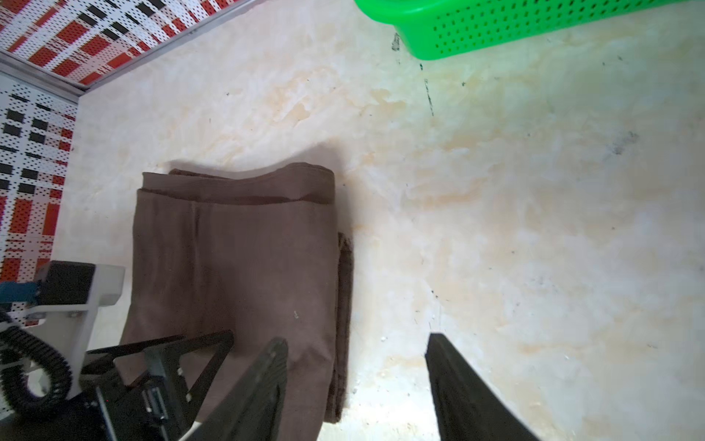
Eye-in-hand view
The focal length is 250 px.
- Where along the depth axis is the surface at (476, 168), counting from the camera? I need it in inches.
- The surface at (476, 168) sits about 9.3 inches away.
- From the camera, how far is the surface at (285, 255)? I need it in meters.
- 0.255 meters, roughly.
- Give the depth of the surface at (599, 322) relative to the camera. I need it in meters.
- The camera is 0.186 meters from the surface at (599, 322).
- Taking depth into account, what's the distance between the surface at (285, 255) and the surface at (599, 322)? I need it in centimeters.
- I'd say 26.8 centimeters.
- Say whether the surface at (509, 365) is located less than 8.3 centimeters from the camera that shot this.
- No.
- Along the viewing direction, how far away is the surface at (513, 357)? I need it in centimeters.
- That's 20.1 centimeters.
